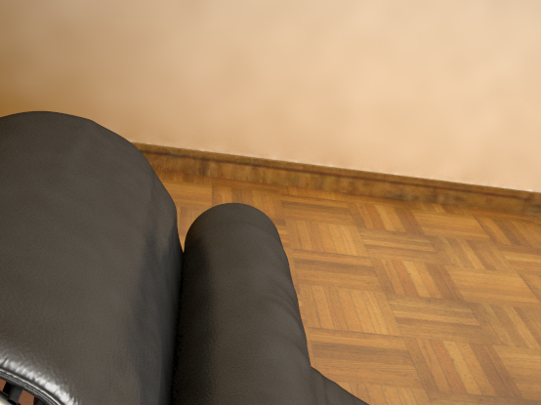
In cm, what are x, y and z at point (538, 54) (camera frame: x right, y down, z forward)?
(105, -58, 331)

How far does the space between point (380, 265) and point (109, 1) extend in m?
1.37

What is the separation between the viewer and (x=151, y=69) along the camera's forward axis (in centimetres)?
324

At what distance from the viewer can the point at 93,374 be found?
24.9 inches

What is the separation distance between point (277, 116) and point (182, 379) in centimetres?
258

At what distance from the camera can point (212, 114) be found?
331 centimetres

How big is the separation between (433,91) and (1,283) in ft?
9.37

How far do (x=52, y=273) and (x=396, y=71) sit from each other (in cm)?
274

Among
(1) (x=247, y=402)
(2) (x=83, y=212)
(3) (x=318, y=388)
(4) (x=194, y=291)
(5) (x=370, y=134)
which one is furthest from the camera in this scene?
(5) (x=370, y=134)

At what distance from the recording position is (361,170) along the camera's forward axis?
3435mm

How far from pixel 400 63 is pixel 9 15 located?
4.84 feet

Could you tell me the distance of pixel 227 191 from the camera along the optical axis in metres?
3.26

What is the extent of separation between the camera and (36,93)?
10.6ft

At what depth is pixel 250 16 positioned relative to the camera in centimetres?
319

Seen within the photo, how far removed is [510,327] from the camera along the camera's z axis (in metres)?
2.54

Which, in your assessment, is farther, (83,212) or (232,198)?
(232,198)

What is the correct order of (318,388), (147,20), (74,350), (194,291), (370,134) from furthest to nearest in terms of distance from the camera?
1. (370,134)
2. (147,20)
3. (318,388)
4. (194,291)
5. (74,350)

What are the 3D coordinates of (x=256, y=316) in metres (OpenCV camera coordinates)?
(-0.01, 0.11, 0.85)

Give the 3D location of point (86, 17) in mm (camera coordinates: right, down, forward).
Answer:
(-678, -683, 3149)

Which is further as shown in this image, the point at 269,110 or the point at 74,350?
the point at 269,110

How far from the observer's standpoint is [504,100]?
3.37 metres

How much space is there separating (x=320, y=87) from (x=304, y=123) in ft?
0.52

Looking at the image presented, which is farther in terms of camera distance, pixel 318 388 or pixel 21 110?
pixel 21 110
